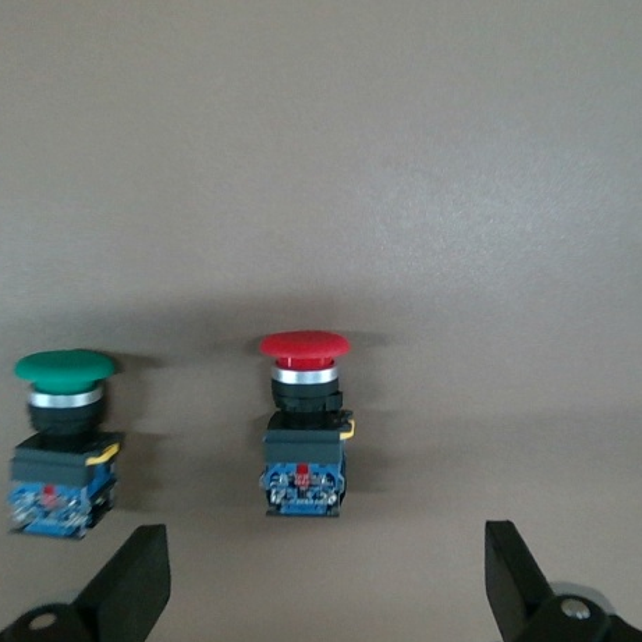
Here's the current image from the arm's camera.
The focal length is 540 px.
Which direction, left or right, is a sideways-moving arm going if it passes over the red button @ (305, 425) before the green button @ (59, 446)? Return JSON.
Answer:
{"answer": "left"}
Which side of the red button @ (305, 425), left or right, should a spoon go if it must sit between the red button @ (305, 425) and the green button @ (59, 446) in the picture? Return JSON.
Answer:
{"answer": "left"}
